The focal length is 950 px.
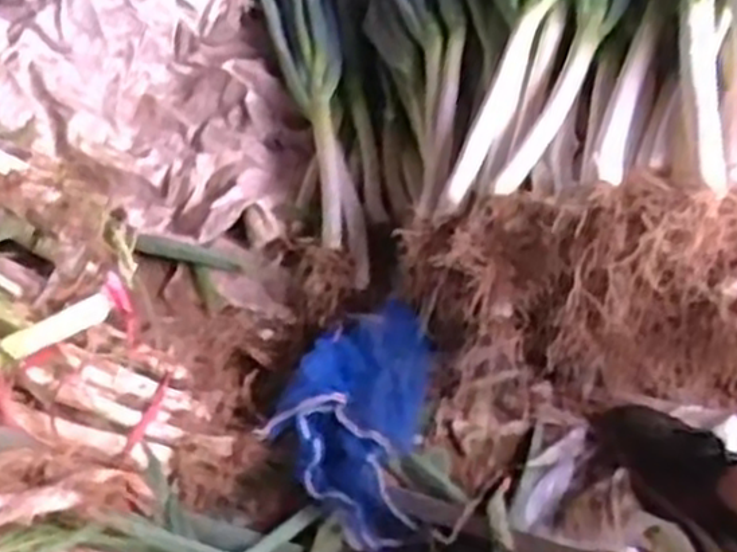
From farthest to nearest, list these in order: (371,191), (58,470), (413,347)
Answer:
(371,191), (413,347), (58,470)

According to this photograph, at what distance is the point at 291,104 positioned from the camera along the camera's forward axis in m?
1.440

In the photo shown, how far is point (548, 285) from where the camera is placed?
0.987 meters

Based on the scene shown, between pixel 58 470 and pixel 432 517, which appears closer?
pixel 58 470

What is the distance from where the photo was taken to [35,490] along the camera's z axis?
74.0 cm

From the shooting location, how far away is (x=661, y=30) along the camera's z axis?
117.3cm

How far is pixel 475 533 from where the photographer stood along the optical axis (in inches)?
35.23

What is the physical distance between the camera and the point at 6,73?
137.0cm

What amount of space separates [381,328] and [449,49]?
0.472 metres

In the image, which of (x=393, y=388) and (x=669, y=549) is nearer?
(x=669, y=549)

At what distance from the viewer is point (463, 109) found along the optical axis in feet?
4.364

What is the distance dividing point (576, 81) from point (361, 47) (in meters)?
0.364

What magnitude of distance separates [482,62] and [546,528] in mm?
653

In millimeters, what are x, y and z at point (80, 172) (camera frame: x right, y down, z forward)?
(-410, -147, 1319)

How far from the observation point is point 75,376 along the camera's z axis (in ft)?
3.135

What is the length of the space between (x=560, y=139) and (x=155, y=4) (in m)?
0.782

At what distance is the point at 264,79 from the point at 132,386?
64.6cm

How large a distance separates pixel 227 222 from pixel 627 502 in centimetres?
61.6

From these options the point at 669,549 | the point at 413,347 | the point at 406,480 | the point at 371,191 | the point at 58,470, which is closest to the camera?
the point at 58,470

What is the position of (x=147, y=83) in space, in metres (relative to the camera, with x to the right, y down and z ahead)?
(-0.373, -0.324, 1.566)

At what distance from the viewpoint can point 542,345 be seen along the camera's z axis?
1.008m

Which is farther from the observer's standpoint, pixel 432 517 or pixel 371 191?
pixel 371 191

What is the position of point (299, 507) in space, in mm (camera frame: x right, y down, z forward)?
(-69, 228, 955)
